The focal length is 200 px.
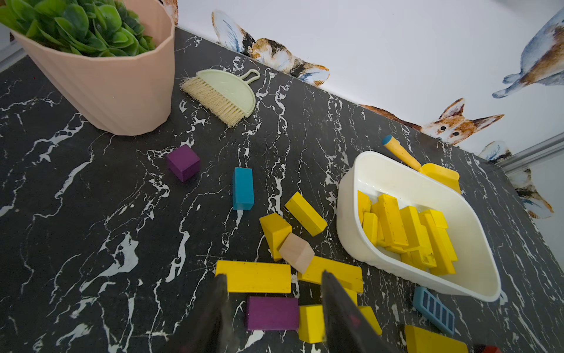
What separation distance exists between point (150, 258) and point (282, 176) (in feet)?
0.658

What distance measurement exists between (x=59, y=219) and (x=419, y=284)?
0.478m

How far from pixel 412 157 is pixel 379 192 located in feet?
0.436

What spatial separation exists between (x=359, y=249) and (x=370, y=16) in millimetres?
418

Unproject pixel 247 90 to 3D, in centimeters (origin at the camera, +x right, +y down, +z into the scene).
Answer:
(-5.6, -14.7, 38.3)

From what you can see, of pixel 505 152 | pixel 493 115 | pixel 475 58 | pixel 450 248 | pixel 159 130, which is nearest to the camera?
pixel 159 130

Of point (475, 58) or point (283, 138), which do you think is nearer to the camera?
point (283, 138)

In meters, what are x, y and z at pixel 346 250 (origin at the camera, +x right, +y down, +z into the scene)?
(0.102, 0.106, 0.285)

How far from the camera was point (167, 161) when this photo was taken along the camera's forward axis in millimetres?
274

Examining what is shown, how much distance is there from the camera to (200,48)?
0.406m

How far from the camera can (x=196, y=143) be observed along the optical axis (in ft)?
0.991

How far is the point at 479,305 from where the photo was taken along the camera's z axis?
0.330 meters

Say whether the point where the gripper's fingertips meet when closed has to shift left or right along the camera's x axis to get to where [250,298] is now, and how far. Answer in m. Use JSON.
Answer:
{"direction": "left", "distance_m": 0.029}

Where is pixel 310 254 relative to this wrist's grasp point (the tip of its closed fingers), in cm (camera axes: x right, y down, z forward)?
(4.2, 4.5, 14.8)

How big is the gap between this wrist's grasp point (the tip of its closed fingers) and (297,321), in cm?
16.7

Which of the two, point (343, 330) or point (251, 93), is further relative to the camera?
point (251, 93)

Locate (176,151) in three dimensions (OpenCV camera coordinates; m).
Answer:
(-0.128, -0.024, 0.254)

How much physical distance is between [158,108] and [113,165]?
0.088 metres

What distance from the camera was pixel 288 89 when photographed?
43.7 centimetres

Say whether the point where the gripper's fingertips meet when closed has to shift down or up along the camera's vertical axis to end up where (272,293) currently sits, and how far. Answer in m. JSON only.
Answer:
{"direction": "down", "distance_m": 0.080}

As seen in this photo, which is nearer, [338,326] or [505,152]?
[338,326]

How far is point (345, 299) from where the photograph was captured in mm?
76

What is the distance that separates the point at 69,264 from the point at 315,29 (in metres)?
0.524

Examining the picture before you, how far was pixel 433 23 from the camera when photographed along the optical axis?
0.390 m

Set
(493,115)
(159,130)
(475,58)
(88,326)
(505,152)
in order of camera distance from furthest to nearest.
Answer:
(505,152) > (493,115) > (475,58) > (159,130) > (88,326)

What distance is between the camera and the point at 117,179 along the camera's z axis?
244 millimetres

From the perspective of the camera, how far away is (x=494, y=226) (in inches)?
17.51
